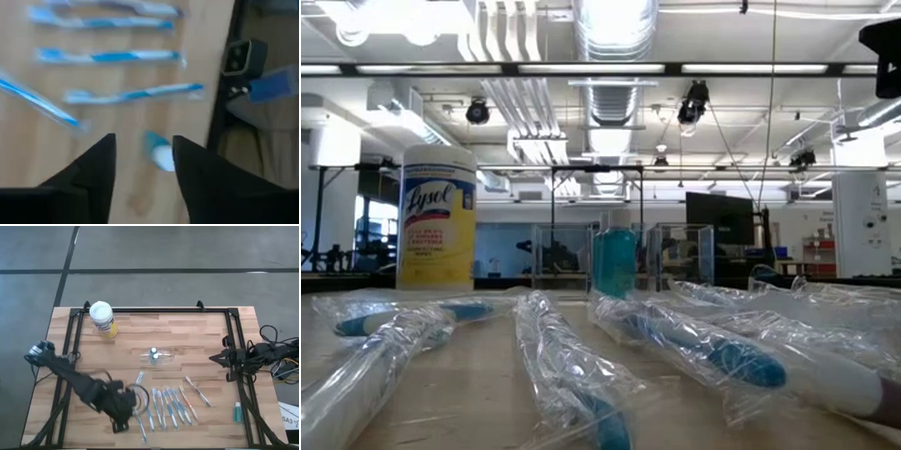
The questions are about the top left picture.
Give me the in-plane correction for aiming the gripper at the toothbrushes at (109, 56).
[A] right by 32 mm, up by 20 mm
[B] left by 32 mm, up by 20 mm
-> [B] left by 32 mm, up by 20 mm
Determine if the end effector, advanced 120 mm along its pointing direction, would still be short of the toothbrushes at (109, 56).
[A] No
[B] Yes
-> [B] Yes
